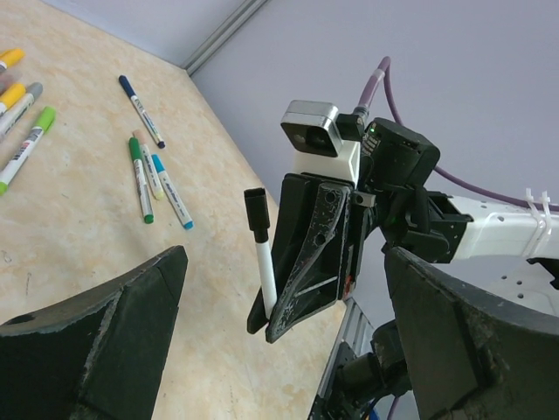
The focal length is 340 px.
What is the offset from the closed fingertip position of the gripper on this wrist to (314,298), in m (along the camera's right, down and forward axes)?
(0.024, 0.051, 0.123)

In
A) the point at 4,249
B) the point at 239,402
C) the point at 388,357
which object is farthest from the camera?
the point at 388,357

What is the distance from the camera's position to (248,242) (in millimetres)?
589

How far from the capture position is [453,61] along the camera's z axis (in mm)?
711

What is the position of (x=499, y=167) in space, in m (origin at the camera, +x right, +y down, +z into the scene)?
(0.450, -0.090, 0.708)

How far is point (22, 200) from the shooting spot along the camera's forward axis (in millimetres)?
293

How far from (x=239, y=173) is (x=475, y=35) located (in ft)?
1.854

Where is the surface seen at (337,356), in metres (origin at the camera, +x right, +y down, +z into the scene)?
(0.094, 0.256, 0.597)

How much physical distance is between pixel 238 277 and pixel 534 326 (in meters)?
0.457

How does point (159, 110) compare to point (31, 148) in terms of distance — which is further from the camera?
point (159, 110)

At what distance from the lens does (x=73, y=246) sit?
1.010 feet

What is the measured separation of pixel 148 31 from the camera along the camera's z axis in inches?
28.39

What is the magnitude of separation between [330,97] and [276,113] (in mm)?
139

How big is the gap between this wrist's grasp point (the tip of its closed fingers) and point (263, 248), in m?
0.076

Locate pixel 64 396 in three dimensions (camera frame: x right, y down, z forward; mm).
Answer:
(-45, 38, 70)

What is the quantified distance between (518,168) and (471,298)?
29.77 inches

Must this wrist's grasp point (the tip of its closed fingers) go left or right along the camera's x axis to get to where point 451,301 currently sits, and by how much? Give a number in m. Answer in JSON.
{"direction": "right", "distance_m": 0.042}

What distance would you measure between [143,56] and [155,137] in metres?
0.273

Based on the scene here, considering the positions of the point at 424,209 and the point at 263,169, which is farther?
the point at 263,169

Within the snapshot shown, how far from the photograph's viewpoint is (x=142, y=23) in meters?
0.691

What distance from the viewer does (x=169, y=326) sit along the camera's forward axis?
12.8 centimetres

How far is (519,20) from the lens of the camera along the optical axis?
0.665 metres

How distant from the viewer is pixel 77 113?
16.58 inches

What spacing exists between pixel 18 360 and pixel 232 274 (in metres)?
0.443

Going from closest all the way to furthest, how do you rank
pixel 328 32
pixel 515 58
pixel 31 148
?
1. pixel 31 148
2. pixel 515 58
3. pixel 328 32

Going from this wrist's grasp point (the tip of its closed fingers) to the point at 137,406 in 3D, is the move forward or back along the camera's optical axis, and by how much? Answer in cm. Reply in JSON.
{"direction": "back", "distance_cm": 4.9}

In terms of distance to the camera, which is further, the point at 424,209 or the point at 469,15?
the point at 469,15
